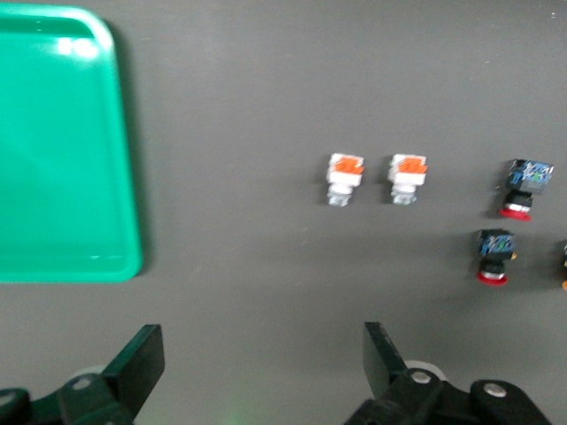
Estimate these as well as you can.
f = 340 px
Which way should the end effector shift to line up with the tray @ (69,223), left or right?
left

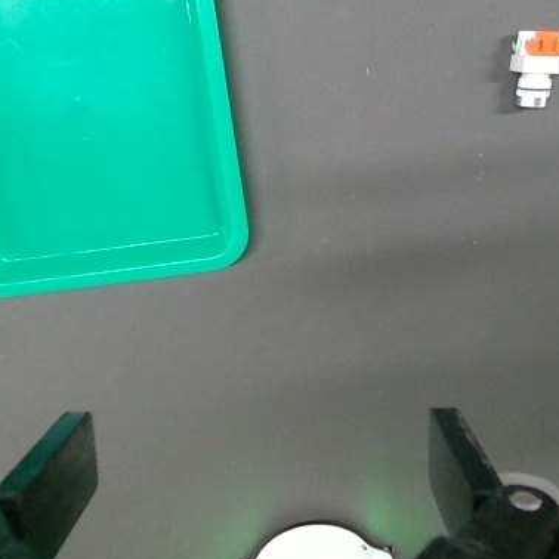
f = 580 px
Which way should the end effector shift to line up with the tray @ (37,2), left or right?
left

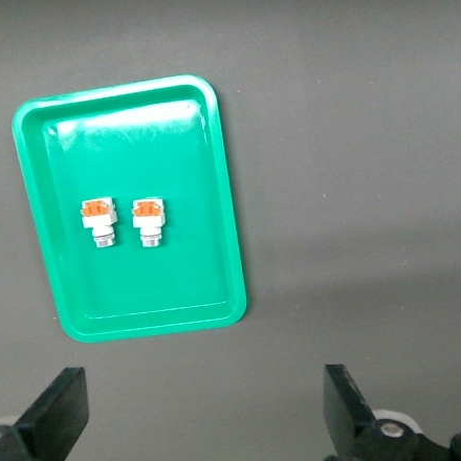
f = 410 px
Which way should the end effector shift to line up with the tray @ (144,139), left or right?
left

